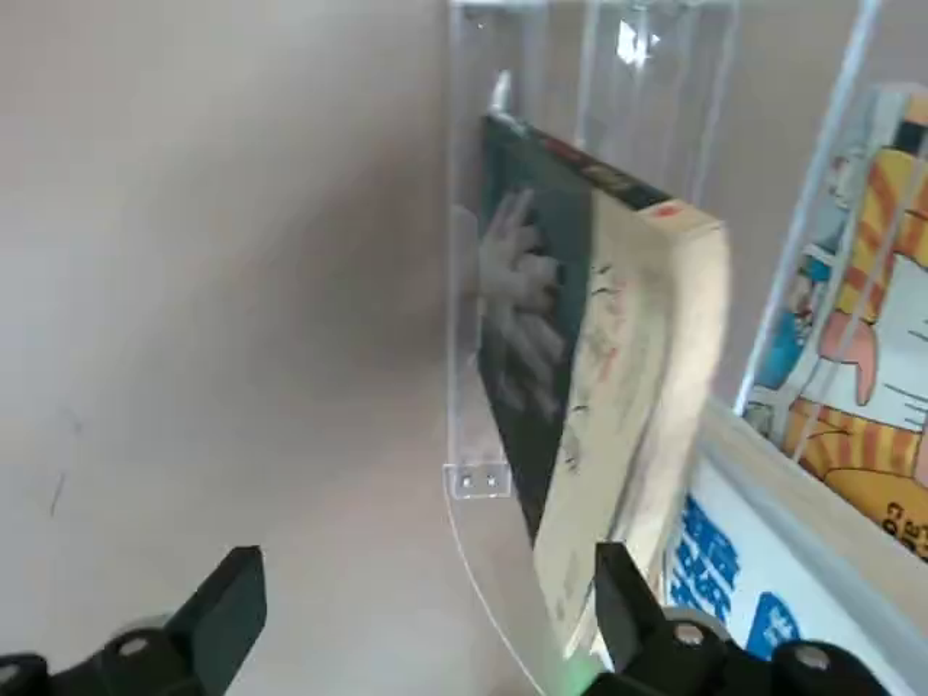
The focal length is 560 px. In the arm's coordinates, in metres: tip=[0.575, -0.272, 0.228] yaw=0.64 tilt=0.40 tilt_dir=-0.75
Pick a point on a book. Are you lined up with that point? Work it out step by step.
Book: at (603, 271)
Spot straight below the gripper: (424, 263)
Error right in the image ~ 0.053 m
Error up in the image ~ 0.063 m
Image right, in the arm's axes = (cos(yaw), sin(yaw)) = (cos(0.64), sin(0.64)) = (0.802, 0.597)
Image up, in the arm's axes = (-sin(yaw), cos(yaw)) = (-0.597, 0.802)
Move = error right * image right + error up * image up = 0.053 * (0.802, 0.597) + 0.063 * (-0.597, 0.802) = (0.005, 0.082) m
Goal = tip + move = (0.575, -0.272) + (0.005, 0.082) = (0.580, -0.190) m
Length of the move = sqrt(0.005**2 + 0.082**2) = 0.082 m
Lined up (within 0.02 m)? 0.082 >= 0.02, so no
